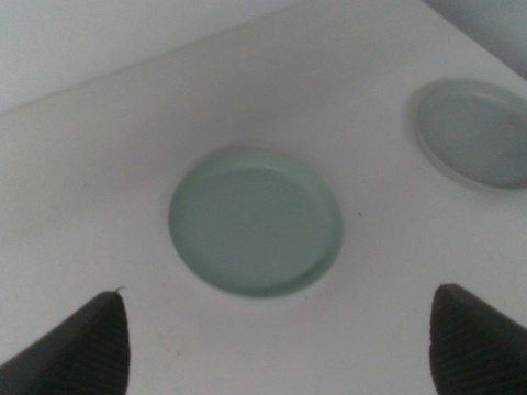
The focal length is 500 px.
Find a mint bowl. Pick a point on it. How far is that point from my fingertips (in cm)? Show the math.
Where the fingertips would meet: pixel (284, 319), depth ≈ 11.9 cm
Mint bowl: pixel (255, 223), depth ≈ 53.5 cm
Forward = object depth - fingertip depth = 53.5 - 11.9 = 41.6 cm
Right of the fingertips ≈ -1.8 cm
Down from the fingertips ≈ -0.3 cm
Total distance = √(forward² + right² + down²) = √(41.6² + (-1.8)² + (-0.3)²) = 41.6 cm
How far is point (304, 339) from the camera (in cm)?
47.4
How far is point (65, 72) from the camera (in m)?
0.616
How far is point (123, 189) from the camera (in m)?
0.558
